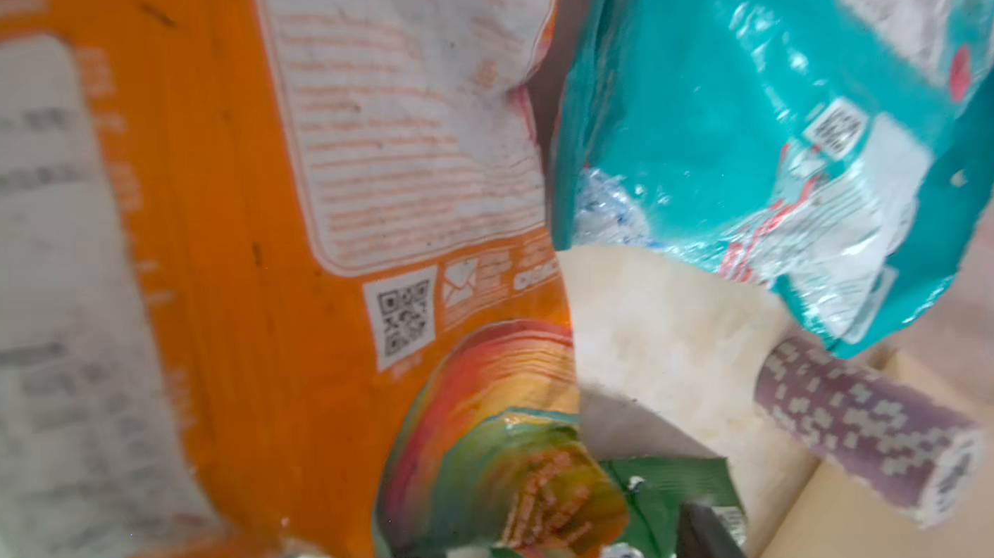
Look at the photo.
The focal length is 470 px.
Camera's view: is rightward or leftward the way to push the small purple patterned cup located at (861, 429) so it ends up touching the orange packet located at (166, 225)?
=> Leftward.
If the orange packet located at (166, 225) slid into the small purple patterned cup located at (861, 429), which way would the small purple patterned cup located at (861, 429) get knocked from the camera's view, right or left?
=> Right.
If they were matching objects, which would take up fewer pixels in this wrist-camera shot, the small purple patterned cup located at (861, 429) or the orange packet located at (166, 225)?
=> The small purple patterned cup.
With image rows numbered from the top starting at zero, is the row number of the orange packet located at (166, 225) smaller than that of the small purple patterned cup located at (861, 429)?
=> Yes.
When a scanner sweeps this picture from top to bottom, does it reach the orange packet located at (166, 225) earlier than the small purple patterned cup located at (861, 429)?
=> Yes.
